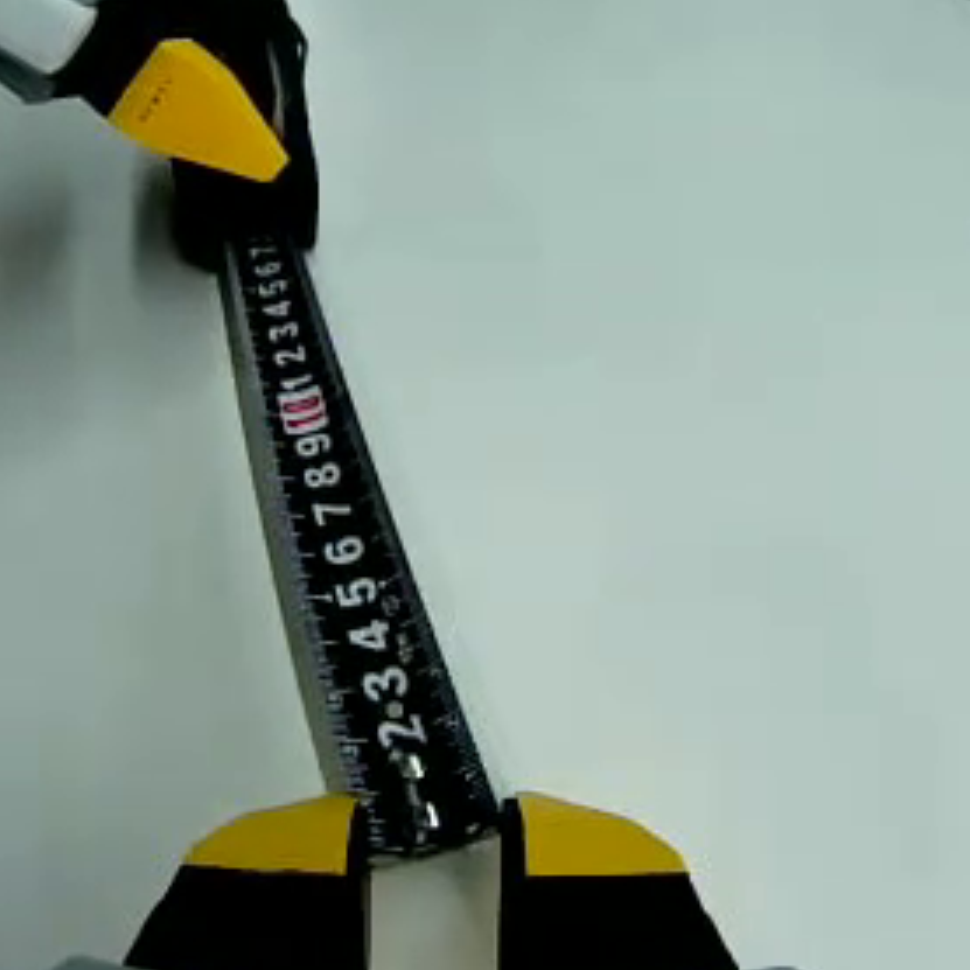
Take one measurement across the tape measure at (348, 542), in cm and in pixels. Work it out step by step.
Actual size ≈ 2.5 cm
Endpoints: (276, 569), (394, 526)
Size in the image = √((394 − 276)² + (569 − 526)²) = 126 px
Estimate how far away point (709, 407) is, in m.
0.19
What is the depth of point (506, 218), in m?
0.24
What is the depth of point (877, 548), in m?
0.16
